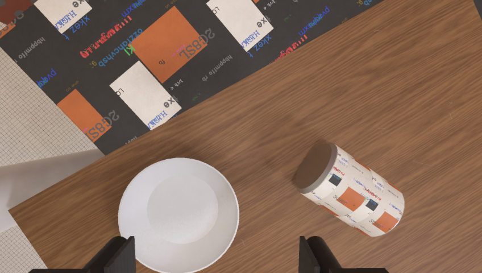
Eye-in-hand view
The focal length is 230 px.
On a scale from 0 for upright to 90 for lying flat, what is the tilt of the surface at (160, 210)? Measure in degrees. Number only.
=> 90
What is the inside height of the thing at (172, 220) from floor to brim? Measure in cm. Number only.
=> 2.6
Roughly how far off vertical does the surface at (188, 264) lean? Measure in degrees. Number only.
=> 39
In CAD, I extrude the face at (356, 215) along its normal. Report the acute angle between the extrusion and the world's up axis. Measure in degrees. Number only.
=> 36
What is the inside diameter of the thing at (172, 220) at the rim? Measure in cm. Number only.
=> 14.2
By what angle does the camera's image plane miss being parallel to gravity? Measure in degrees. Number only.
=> 84
